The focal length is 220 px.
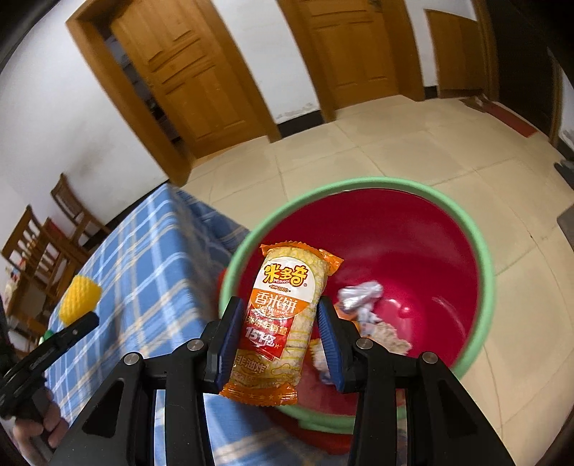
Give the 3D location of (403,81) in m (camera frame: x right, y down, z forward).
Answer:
(1.061, -1.437, 1.317)

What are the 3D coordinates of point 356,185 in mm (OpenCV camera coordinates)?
(82, -67, 230)

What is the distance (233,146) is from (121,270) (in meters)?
1.810

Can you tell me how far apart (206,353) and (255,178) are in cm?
134.1

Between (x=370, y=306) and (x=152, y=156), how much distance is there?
182.0cm

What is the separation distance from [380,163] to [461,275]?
1.032 m

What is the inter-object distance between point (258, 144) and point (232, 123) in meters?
0.311

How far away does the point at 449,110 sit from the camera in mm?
1124

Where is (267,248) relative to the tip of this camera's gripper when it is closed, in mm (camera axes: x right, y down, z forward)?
(-10, -34, 8)

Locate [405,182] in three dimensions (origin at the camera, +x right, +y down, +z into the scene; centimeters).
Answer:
(12.4, -6.3, 19.2)

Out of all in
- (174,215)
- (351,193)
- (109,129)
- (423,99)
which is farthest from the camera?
(423,99)

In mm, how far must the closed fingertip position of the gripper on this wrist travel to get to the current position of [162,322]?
126

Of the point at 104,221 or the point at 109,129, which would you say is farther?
the point at 104,221

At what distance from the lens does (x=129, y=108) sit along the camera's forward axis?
1104 mm

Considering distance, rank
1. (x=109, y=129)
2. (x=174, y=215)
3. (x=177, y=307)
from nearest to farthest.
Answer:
1. (x=177, y=307)
2. (x=174, y=215)
3. (x=109, y=129)

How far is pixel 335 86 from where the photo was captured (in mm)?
1428

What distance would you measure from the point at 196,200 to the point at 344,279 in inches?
13.53

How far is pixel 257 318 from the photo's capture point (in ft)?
0.343

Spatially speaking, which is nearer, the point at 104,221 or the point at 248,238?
the point at 248,238

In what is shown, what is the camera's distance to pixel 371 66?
129.3cm

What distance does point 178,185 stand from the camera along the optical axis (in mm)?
1723

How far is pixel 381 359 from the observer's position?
0.065 meters

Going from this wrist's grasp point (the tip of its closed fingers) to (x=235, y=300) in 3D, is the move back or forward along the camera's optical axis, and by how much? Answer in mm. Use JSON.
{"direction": "back", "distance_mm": 22}

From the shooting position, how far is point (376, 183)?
217 millimetres

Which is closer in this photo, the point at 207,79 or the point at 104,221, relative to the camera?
the point at 207,79

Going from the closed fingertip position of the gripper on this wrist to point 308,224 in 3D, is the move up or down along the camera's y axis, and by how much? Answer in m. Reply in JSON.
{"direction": "up", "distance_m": 0.062}

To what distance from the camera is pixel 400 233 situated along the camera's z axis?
25.0 centimetres
